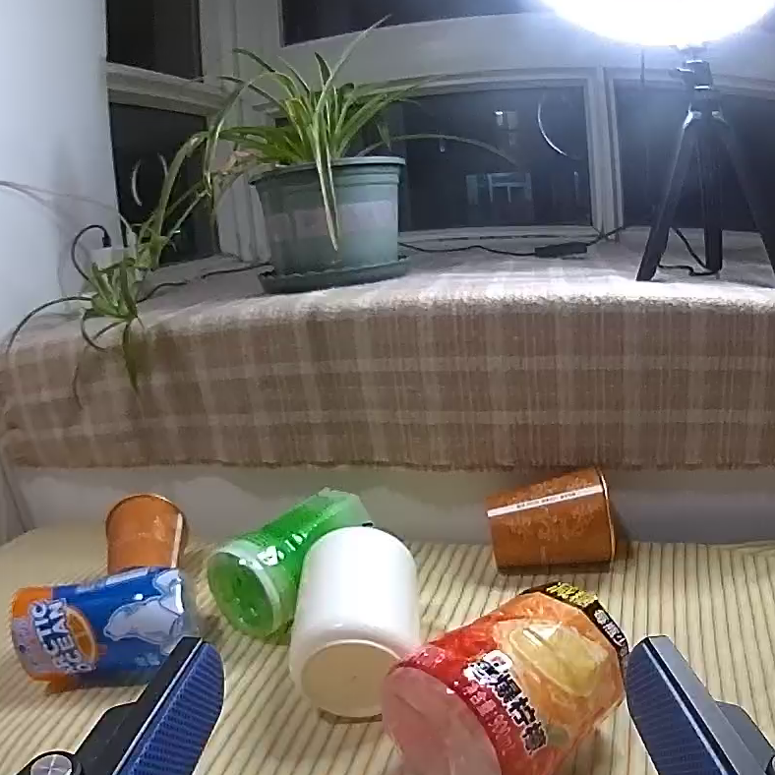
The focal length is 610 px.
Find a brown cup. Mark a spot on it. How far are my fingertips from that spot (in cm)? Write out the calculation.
Where the fingertips would meet: at (431, 645), depth ≈ 12.9 cm
Brown cup: at (553, 518), depth ≈ 39.7 cm
Ahead = object depth - fingertip depth = 39.7 - 12.9 = 26.8 cm
Right of the fingertips ≈ 8.3 cm
Down from the fingertips ≈ -1.0 cm
Total distance = √(ahead² + right² + down²) = √(26.8² + 8.3² + (-1.0)²) = 28.1 cm
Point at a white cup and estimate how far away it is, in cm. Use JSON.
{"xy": [354, 620], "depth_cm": 28.8}
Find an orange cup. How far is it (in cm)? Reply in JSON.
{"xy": [145, 533], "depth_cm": 40.6}
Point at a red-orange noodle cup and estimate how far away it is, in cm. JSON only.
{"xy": [506, 703], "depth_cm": 21.7}
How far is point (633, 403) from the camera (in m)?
0.405
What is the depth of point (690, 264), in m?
0.516
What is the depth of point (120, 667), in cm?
33.2
